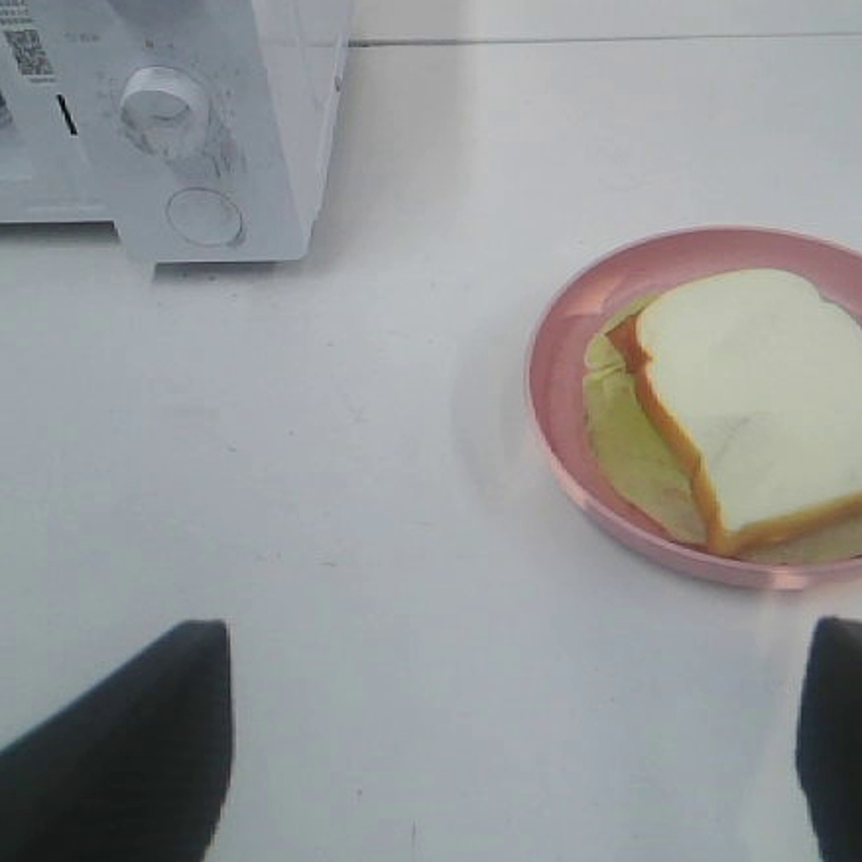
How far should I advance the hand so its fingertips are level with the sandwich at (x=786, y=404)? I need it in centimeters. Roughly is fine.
Roughly 28 centimeters.

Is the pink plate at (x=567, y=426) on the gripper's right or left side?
My answer: right.

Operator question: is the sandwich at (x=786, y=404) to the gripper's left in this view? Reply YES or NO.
NO

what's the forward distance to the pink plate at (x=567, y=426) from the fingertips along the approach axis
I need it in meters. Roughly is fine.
Still 0.32 meters.

